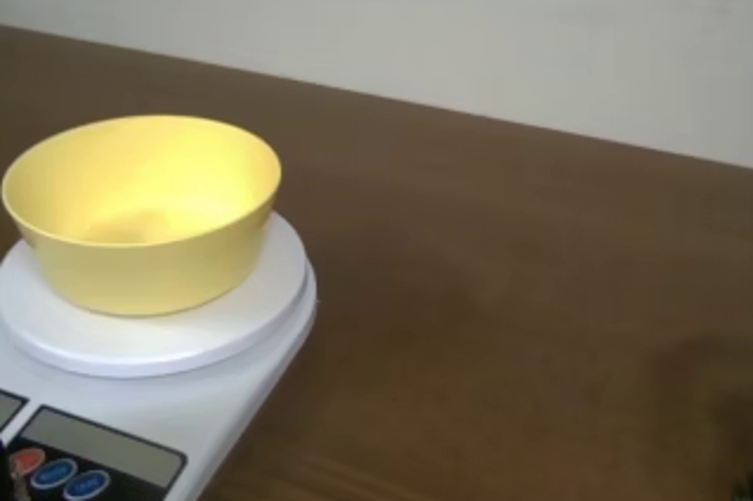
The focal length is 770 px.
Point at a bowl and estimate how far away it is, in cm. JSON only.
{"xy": [142, 192], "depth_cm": 39.4}
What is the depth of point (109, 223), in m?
0.38
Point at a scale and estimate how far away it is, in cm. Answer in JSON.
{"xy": [116, 400], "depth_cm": 30.6}
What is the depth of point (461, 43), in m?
0.62
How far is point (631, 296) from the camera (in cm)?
43.1
